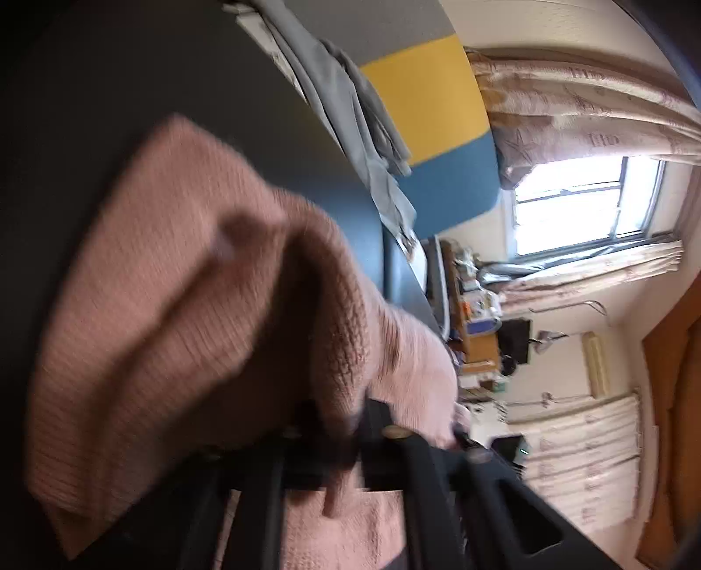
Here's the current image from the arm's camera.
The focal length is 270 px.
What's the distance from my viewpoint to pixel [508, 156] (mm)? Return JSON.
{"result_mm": 785}

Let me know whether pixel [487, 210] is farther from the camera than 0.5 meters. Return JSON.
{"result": true}

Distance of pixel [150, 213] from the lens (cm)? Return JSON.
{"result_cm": 6.4}

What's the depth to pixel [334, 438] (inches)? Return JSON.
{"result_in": 3.3}

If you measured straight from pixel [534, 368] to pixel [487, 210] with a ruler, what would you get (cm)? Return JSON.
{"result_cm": 253.6}

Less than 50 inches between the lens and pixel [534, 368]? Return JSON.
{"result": false}

